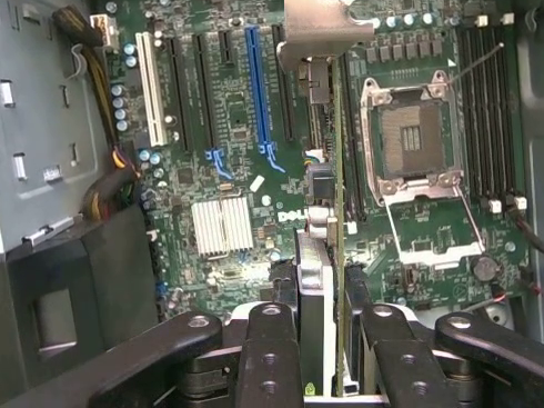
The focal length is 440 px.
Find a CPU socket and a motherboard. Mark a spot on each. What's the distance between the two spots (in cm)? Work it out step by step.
CPU socket: pixel (410, 123), depth ≈ 34.7 cm
Motherboard: pixel (230, 140), depth ≈ 34.5 cm
Gap across the image ≈ 14.3 cm
Depth gap = 34.7 - 34.5 = 0.2 cm
Straight-line distance = √(gap across the image² + depth gap²) = √(14.3² + 0.2²) = 14.3 cm
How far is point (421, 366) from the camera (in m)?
0.083
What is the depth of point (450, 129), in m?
0.348
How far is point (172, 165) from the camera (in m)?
0.346
